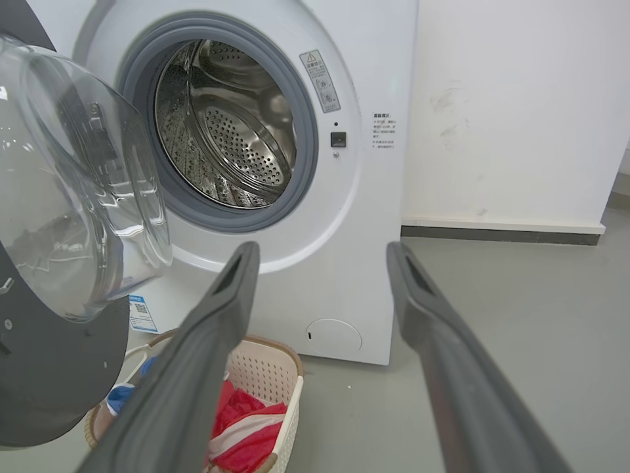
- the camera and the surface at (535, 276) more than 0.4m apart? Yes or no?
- Yes
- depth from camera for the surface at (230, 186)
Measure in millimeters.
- Its depth is about 917mm.
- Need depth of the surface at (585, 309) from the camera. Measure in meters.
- Looks like 0.802m.
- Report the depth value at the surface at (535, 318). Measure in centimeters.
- I'd say 79.0cm.
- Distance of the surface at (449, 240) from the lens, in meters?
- It's about 1.124m away.
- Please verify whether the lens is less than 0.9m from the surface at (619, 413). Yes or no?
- Yes
